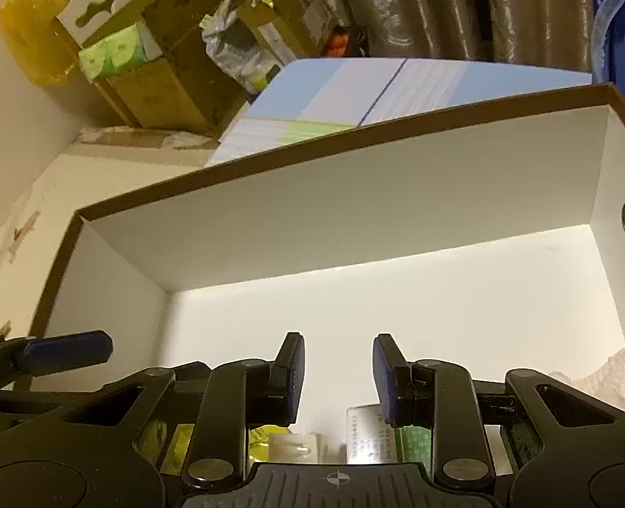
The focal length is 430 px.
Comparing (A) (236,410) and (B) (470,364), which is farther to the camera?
(B) (470,364)

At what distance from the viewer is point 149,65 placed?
0.932m

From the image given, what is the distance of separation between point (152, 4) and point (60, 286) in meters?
0.850

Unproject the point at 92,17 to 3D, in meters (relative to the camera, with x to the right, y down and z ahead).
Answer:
(-0.685, -0.711, 1.061)

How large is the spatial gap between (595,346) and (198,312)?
28.9 cm

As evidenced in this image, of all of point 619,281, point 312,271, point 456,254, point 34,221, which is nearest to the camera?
point 619,281

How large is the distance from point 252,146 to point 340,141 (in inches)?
9.50

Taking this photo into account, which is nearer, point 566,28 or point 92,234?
point 92,234

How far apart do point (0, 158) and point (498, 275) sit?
163.0cm

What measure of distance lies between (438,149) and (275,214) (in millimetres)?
107

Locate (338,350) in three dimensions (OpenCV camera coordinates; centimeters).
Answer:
(1.7, 6.3, 28.0)

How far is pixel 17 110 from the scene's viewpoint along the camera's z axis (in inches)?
48.80

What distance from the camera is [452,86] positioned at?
38.5cm

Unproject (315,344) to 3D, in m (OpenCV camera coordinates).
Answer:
(0.002, 0.061, 0.289)

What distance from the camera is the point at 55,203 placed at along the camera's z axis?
1.206 metres

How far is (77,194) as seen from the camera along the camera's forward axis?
117.1 centimetres

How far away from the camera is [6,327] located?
0.959 metres

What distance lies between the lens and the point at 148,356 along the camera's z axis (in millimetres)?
328

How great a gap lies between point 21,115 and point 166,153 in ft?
2.424

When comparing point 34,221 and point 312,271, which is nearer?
point 312,271

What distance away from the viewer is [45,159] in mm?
1394

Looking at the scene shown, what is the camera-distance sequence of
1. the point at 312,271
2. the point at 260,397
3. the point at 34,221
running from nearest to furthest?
1. the point at 260,397
2. the point at 312,271
3. the point at 34,221

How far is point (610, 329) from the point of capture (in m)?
0.214
